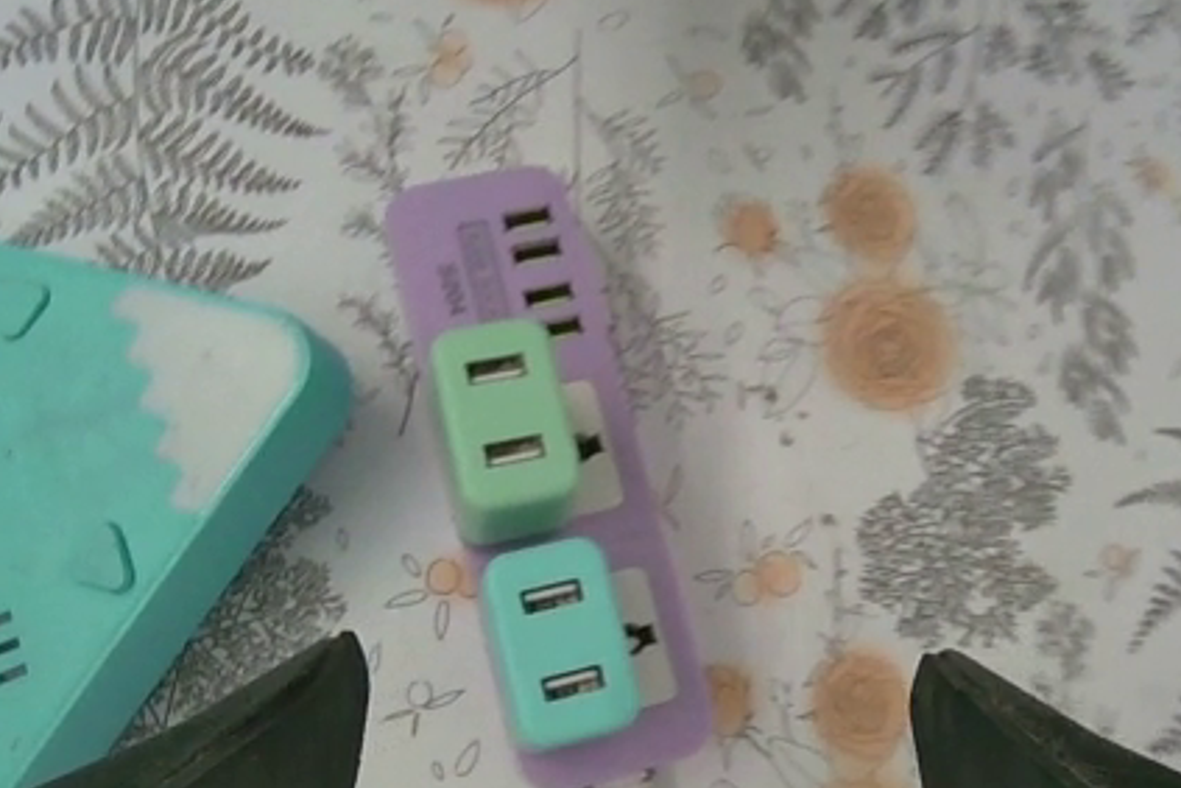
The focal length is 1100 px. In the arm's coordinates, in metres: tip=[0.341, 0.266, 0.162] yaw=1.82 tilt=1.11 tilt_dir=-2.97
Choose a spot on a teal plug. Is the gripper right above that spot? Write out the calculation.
Teal plug: pixel (554, 652)
Going straight down, the gripper lands at: (580, 712)
Error right in the picture ≈ -0.007 m
Error up in the picture ≈ 0.011 m
Picture right, in the arm's axes = (cos(yaw), sin(yaw)) = (cos(1.82), sin(1.82)) = (-0.247, 0.969)
Picture up, in the arm's axes = (-sin(yaw), cos(yaw)) = (-0.969, -0.247)
Move = error right × picture right + error up × picture up = -0.007 × (-0.247, 0.969) + 0.011 × (-0.969, -0.247) = (-0.009, -0.009) m
Target = tip + move = (0.341, 0.266) + (-0.009, -0.009) = (0.332, 0.257) m
Distance to move = √((-0.009)² + (-0.009)²) = 0.013 m
Lined up (within 0.02 m)? 0.013 < 0.02, so yes
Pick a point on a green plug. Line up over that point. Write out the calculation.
Green plug: pixel (501, 434)
Going straight down, the gripper lands at: (580, 712)
Error right in the picture ≈ -0.018 m
Error up in the picture ≈ 0.055 m
Picture right, in the arm's axes = (cos(yaw), sin(yaw)) = (cos(1.82), sin(1.82)) = (-0.247, 0.969)
Picture up, in the arm's axes = (-sin(yaw), cos(yaw)) = (-0.969, -0.247)
Move = error right × picture right + error up × picture up = -0.018 × (-0.247, 0.969) + 0.055 × (-0.969, -0.247) = (-0.049, -0.031) m
Target = tip + move = (0.341, 0.266) + (-0.049, -0.031) = (0.292, 0.235) m
Distance to move = √((-0.049)² + (-0.031)²) = 0.058 m
Lined up before the move (within 0.02 m)? 0.058 ≥ 0.02, so no
